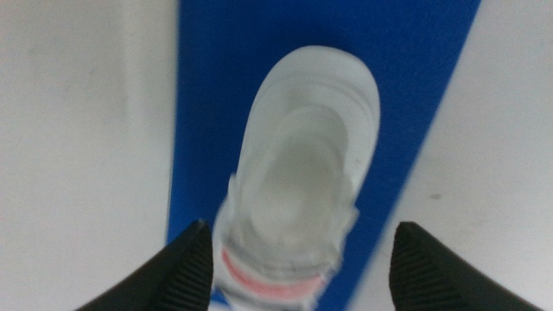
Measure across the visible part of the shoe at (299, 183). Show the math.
Physical span ≈ 5.3 cm
Endpoints: (238, 164), (355, 201)
Span in pixels = √((355 - 238)² + (201 - 164)²) = 123 px
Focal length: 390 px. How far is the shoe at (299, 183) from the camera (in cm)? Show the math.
Depth = focal length × physical span / span in pixels = 390 × 5.3 / 123 = 16.8 cm
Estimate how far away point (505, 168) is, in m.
0.15
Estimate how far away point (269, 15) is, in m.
0.15
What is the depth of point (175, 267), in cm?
9.2
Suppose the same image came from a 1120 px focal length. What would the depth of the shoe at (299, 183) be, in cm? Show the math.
Depth = focal length × physical span / span in pixels = 1120 × 5.3 / 123 = 48.3 cm
